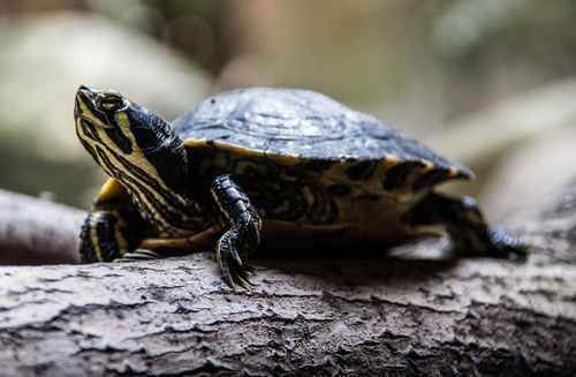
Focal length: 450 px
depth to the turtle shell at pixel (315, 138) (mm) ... 238
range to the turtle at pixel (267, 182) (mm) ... 238
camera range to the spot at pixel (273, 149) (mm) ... 224
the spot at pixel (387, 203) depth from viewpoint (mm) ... 254
